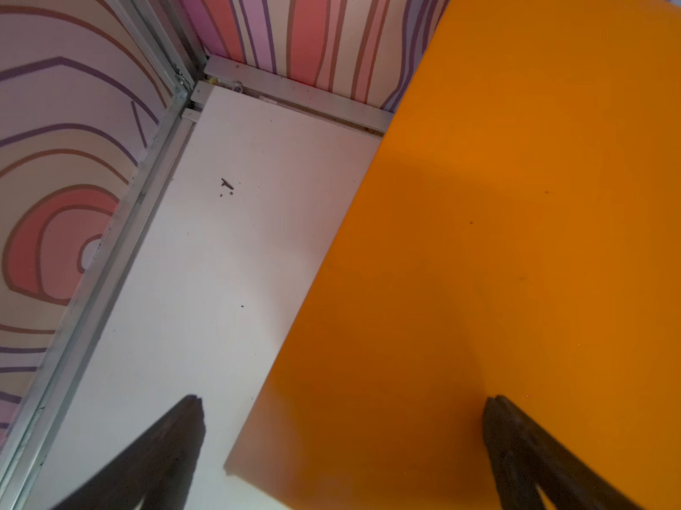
<question>From this vantage point, how far off is the spot at column 510, row 465?
A) 0.136 m B) 0.082 m C) 0.049 m</question>
<answer>B</answer>
<question>what is distance between the spot at column 106, row 120 and the spot at column 412, row 57
A) 0.028 m B) 0.247 m C) 0.119 m D) 0.057 m</question>
<answer>B</answer>
<question>Which is farther from the spot the photo was taken from, the spot at column 460, row 268 or the spot at column 106, row 120?
A) the spot at column 106, row 120 B) the spot at column 460, row 268</question>
<answer>A</answer>
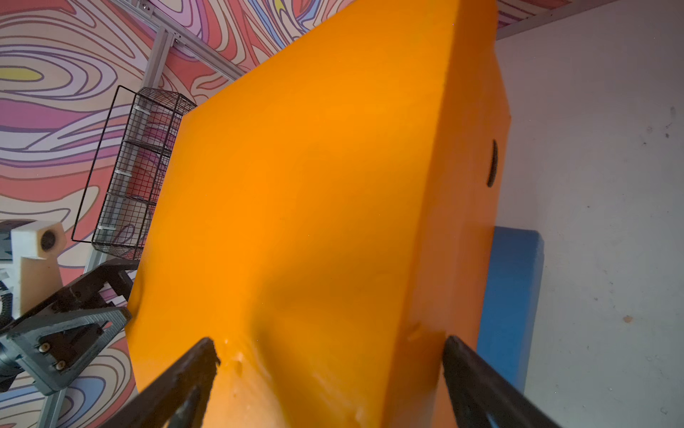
<question>From this vantage point, how far off is the spot at column 174, row 83?
A) 0.410 m B) 0.673 m</question>
<answer>B</answer>
<question>what is distance between the spot at column 577, row 116 and the spot at column 125, row 284
A) 0.308 m B) 0.145 m C) 1.382 m D) 0.652 m</question>
<answer>D</answer>
<question>Which is farther from the spot the photo was taken from, the spot at column 223, row 353 or the spot at column 329, row 147?
A) the spot at column 223, row 353 B) the spot at column 329, row 147</question>
<answer>A</answer>
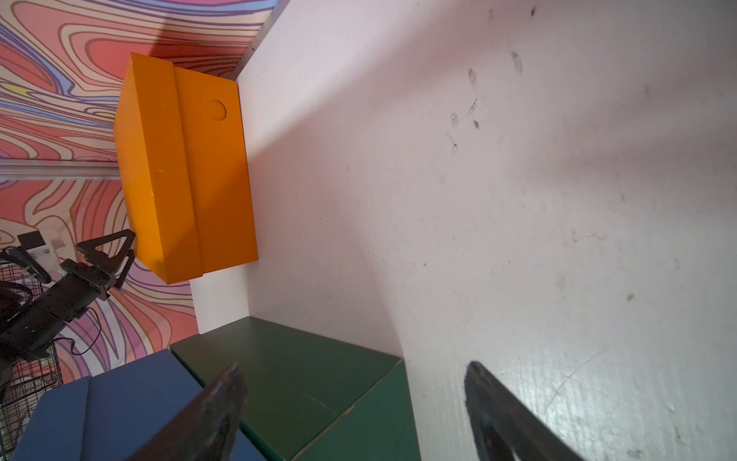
<question>From this vantage point, how far off is the spot at column 250, row 263?
A) 0.422 m B) 0.273 m</question>
<answer>A</answer>
<question>what is distance between the spot at column 66, row 301 and the spot at column 481, row 408
A) 0.181 m B) 0.339 m C) 0.635 m</question>
<answer>C</answer>
<question>Which is farther from the spot the photo was taken from, the spot at column 476, row 359 or the spot at column 559, row 154?
A) the spot at column 476, row 359 B) the spot at column 559, row 154</question>
<answer>A</answer>
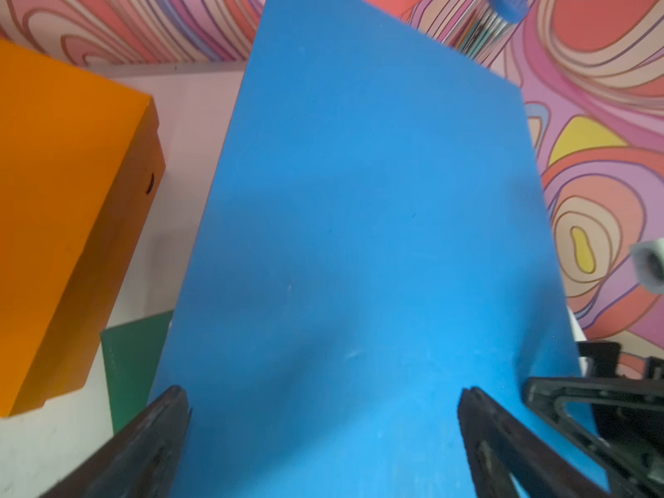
<question>From this vantage point, how far off is the spot at column 166, row 366?
A) 0.100 m B) 0.057 m</question>
<answer>A</answer>
<question>what is distance between the spot at column 150, row 434 and the spot at column 299, row 132
A) 0.064 m B) 0.588 m C) 0.280 m D) 0.134 m</question>
<answer>D</answer>
<question>Which is farther from the spot the photo was taken from, the spot at column 40, row 435 or the spot at column 382, row 393?
A) the spot at column 40, row 435 B) the spot at column 382, row 393</question>
<answer>A</answer>
